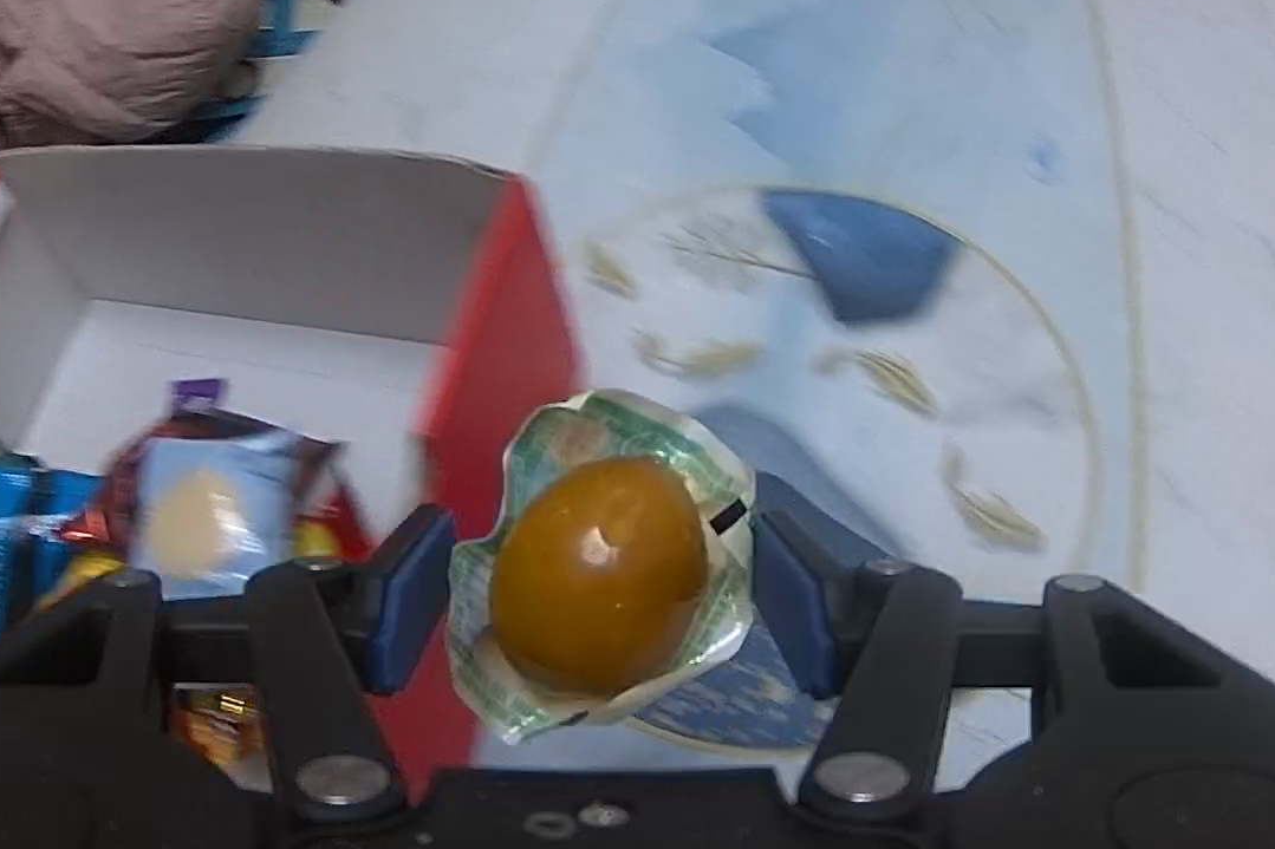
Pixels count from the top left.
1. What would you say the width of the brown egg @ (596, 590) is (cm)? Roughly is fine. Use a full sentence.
The real width of the brown egg @ (596, 590) is roughly 3 centimeters.
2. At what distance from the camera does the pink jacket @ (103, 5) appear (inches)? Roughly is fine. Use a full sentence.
From the lens, the pink jacket @ (103, 5) is about 31 inches away.
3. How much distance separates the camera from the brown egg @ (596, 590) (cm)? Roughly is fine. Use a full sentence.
From the lens, the brown egg @ (596, 590) is about 13 centimeters away.
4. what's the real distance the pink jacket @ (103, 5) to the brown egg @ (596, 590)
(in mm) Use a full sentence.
Measured point to point, the pink jacket @ (103, 5) and the brown egg @ (596, 590) are 937 millimeters apart.
